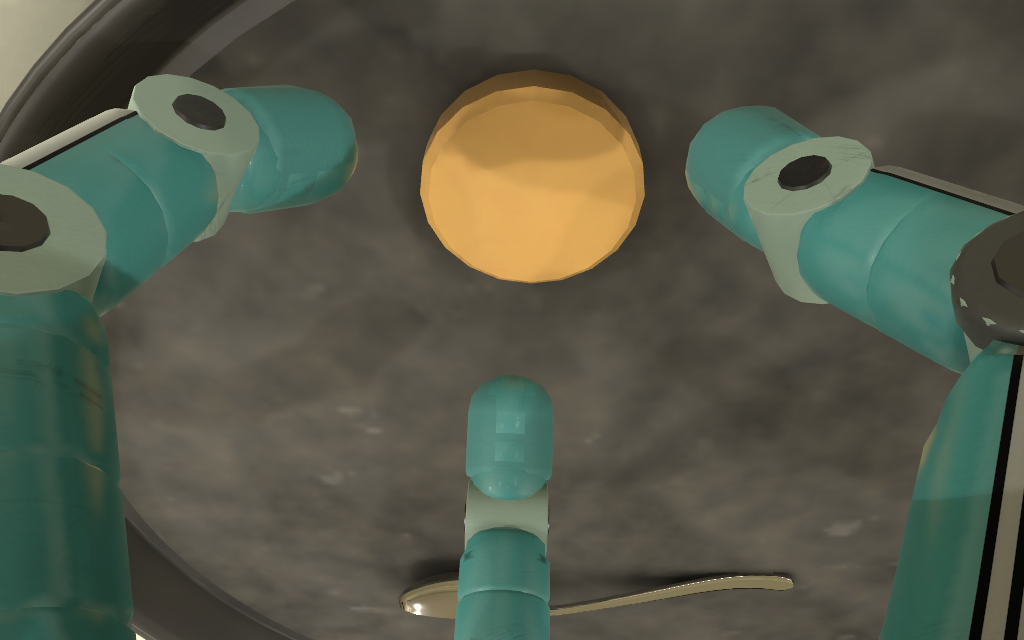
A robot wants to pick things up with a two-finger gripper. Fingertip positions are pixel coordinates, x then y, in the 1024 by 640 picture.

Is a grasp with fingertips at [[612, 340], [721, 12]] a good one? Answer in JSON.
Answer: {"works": false, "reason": "slips"}

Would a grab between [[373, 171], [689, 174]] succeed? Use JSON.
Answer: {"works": true}

